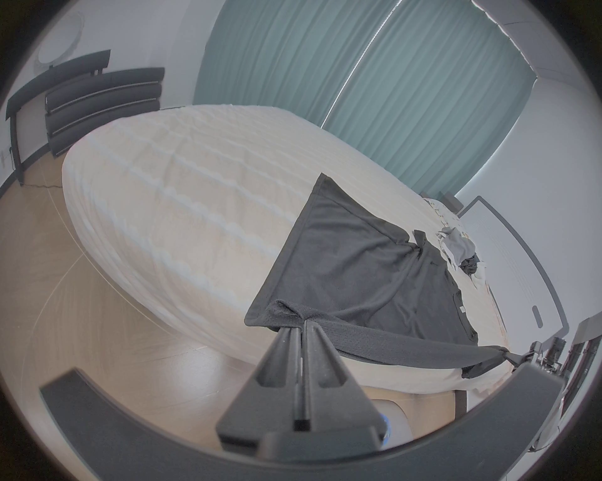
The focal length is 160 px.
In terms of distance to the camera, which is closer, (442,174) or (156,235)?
(156,235)

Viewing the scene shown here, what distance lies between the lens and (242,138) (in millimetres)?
391

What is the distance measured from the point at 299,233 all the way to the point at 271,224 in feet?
0.148

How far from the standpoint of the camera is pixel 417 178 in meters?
1.475

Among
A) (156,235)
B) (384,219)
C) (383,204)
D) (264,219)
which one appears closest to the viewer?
(156,235)

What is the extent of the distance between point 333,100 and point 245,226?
1.677m

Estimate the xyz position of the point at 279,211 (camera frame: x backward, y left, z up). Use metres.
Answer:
(-0.258, 0.033, 0.048)

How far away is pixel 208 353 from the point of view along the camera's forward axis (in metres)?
0.402

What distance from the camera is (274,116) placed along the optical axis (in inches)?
30.75

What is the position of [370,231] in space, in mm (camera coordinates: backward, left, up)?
(-340, -155, 20)

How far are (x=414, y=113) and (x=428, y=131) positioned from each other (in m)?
0.225

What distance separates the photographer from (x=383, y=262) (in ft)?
0.943

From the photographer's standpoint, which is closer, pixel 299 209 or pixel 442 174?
pixel 299 209

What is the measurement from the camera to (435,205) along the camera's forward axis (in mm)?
1226

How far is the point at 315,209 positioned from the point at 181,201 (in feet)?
0.722

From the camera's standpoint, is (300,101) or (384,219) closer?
(384,219)

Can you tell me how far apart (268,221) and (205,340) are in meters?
0.236

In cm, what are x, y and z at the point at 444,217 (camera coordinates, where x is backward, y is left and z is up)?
(-107.2, -119.9, 19.3)

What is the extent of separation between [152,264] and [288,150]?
46.3cm

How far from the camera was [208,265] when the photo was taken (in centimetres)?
16.4

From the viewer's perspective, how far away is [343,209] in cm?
34.5

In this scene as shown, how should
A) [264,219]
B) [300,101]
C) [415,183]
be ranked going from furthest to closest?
[415,183]
[300,101]
[264,219]

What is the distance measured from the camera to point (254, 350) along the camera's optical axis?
0.208 meters
